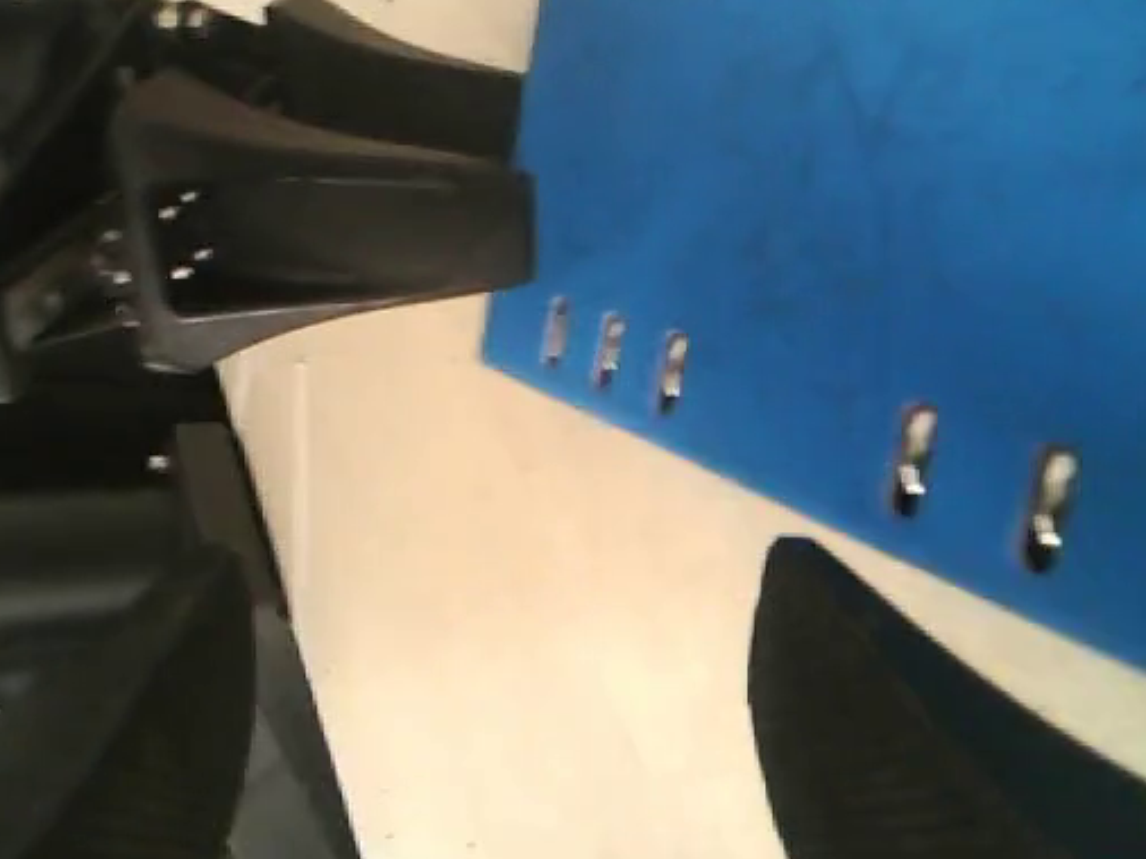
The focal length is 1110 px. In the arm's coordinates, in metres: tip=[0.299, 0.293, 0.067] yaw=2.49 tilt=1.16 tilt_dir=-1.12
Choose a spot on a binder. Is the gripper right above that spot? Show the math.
Binder: pixel (866, 123)
Where the gripper would land: (1004, 581)
Error right in the image ≈ -0.002 m
Error up in the image ≈ 0.062 m
Image right, in the arm's axes = (cos(yaw), sin(yaw)) = (cos(2.49), sin(2.49)) = (-0.795, 0.606)
Image up, in the arm's axes = (-sin(yaw), cos(yaw)) = (-0.606, -0.795)
Move = error right · image right + error up · image up = -0.002 · (-0.795, 0.606) + 0.062 · (-0.606, -0.795) = (-0.036, -0.051) m
Target = tip + move = (0.299, 0.293) + (-0.036, -0.051) = (0.263, 0.242) m
Distance to move = √((-0.036)² + (-0.051)²) = 0.062 m
Lined up (within 0.02 m)? 0.062 ≥ 0.02, so no
